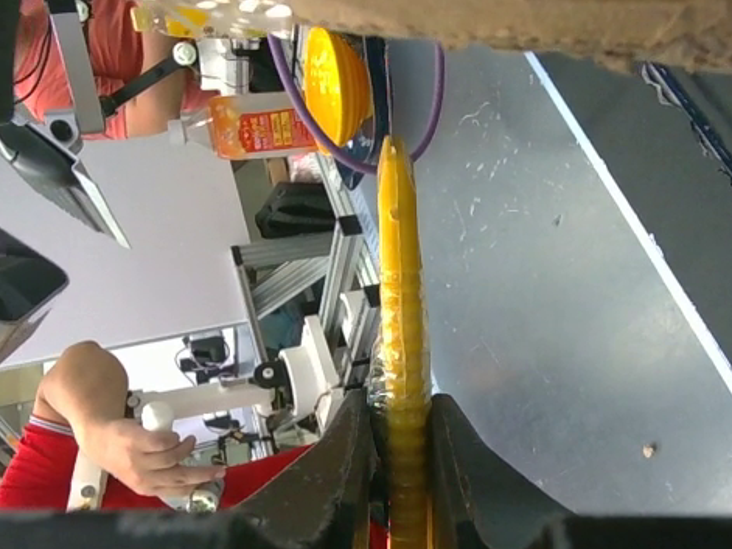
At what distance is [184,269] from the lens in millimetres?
2266

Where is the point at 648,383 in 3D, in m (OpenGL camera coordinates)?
(0.161, -0.062, -0.331)

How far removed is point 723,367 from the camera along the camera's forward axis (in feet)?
0.921

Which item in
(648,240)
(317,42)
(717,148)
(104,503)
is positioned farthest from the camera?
(104,503)

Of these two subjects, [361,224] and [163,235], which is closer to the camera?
[361,224]

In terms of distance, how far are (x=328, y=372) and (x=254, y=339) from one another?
139.6 centimetres

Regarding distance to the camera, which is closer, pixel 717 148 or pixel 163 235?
pixel 717 148

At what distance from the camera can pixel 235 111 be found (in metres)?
0.768

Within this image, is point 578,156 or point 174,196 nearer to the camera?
point 578,156

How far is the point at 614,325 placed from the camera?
0.352m

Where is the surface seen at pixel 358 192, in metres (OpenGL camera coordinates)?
(-0.008, 0.100, -0.759)

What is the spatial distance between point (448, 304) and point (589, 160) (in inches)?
9.54

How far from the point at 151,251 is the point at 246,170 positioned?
19.90 inches

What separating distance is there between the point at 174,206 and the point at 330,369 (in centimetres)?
156.8

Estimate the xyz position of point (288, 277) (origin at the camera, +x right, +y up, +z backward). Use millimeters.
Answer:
(-309, -15, -2490)

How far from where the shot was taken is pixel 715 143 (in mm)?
268

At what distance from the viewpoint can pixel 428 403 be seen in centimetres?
12.0

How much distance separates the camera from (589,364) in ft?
1.246

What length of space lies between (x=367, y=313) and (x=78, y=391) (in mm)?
371

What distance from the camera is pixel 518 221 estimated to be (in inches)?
17.05

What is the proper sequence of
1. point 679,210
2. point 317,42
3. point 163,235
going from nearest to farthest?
point 679,210 < point 317,42 < point 163,235

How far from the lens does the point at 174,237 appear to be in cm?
227.4

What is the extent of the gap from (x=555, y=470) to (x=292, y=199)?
6.742 ft
